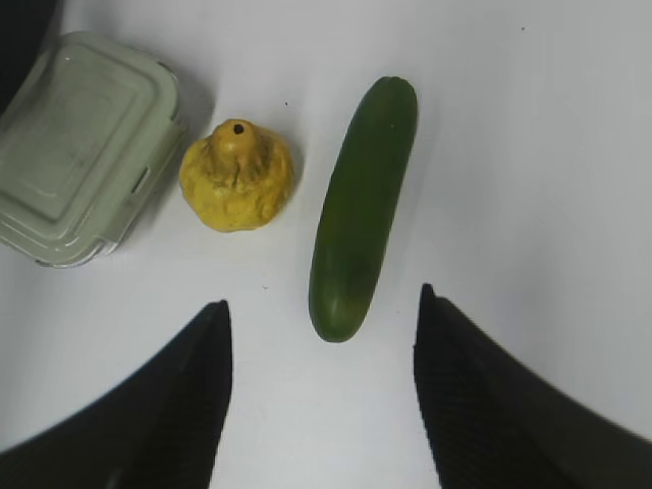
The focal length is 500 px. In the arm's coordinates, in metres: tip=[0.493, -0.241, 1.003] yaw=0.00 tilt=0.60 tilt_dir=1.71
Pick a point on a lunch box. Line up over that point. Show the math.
Lunch box: pixel (83, 143)
Going straight down, the gripper lands at: (347, 319)
Offset right in the picture ≈ -0.158 m
Offset up in the picture ≈ 0.108 m
Picture right, in the arm's axes = (cos(yaw), sin(yaw)) = (cos(0.00), sin(0.00)) = (1.000, 0.000)
Picture up, in the arm's axes = (-sin(yaw), cos(yaw)) = (0.000, 1.000)
Move = offset right * picture right + offset up * picture up = -0.158 * (1.000, 0.000) + 0.108 * (0.000, 1.000) = (-0.158, 0.108) m
Goal = tip + move = (0.493, -0.241) + (-0.158, 0.108) = (0.335, -0.133) m
Length of the move = sqrt((-0.158)^2 + 0.108^2) = 0.191 m
Lined up to begin with (within 0.02 m)? 0.191 >= 0.02, so no
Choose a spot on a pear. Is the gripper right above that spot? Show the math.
Pear: pixel (236, 176)
Going straight down, the gripper lands at: (347, 319)
Offset right in the picture ≈ -0.062 m
Offset up in the picture ≈ 0.082 m
Picture right, in the arm's axes = (cos(yaw), sin(yaw)) = (cos(0.00), sin(0.00)) = (1.000, 0.000)
Picture up, in the arm's axes = (-sin(yaw), cos(yaw)) = (0.000, 1.000)
Move = offset right * picture right + offset up * picture up = -0.062 * (1.000, 0.000) + 0.082 * (0.000, 1.000) = (-0.062, 0.082) m
Goal = tip + move = (0.493, -0.241) + (-0.062, 0.082) = (0.431, -0.159) m
Length of the move = sqrt((-0.062)^2 + 0.082^2) = 0.103 m
Lined up (within 0.02 m)? 0.103 >= 0.02, so no
